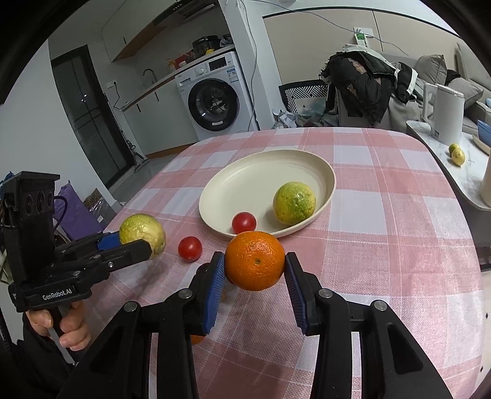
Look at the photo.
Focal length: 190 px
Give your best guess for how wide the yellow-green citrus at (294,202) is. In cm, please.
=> 4.5
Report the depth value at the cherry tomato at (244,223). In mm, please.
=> 195
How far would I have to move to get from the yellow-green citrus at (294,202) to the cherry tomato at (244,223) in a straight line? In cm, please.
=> 5.6
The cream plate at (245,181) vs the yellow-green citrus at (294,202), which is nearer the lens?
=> yellow-green citrus
